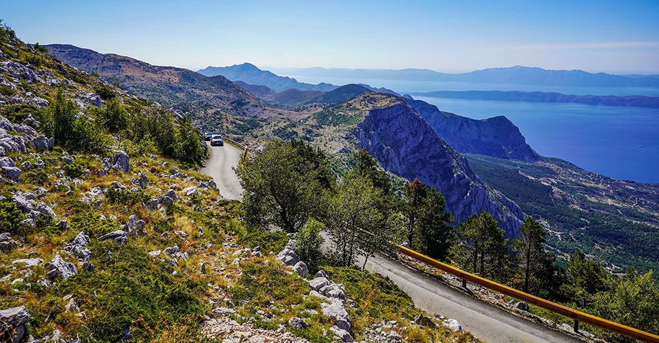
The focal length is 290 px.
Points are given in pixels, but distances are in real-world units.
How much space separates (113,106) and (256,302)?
32.8 m

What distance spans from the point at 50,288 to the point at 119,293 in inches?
63.5

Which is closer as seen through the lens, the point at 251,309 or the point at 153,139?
the point at 251,309

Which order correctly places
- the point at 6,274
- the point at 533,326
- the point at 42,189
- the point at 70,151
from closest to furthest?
the point at 6,274, the point at 42,189, the point at 533,326, the point at 70,151

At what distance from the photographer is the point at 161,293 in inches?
385

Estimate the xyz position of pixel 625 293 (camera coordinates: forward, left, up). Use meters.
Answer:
(25.38, -25.97, -10.71)

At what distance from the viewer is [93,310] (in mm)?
7863

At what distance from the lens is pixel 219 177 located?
39594mm

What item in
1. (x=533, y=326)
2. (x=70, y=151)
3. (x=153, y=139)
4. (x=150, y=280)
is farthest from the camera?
(x=153, y=139)

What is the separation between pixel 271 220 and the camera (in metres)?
23.1

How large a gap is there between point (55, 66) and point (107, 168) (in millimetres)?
45486

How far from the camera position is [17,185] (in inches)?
492

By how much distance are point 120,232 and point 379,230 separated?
14.6 metres

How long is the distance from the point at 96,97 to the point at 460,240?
5088 cm

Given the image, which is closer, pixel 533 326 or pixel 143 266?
pixel 143 266

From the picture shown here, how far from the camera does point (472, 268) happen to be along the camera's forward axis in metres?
33.9

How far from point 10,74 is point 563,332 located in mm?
52050

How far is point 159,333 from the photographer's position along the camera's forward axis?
825 centimetres

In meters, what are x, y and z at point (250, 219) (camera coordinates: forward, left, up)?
(21.98, 6.00, -3.66)

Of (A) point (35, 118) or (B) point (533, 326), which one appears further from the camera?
(A) point (35, 118)

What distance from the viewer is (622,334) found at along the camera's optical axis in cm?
1507

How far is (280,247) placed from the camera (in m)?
16.8

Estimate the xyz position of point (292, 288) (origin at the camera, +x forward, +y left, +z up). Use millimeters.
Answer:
(12898, 1634, -5239)
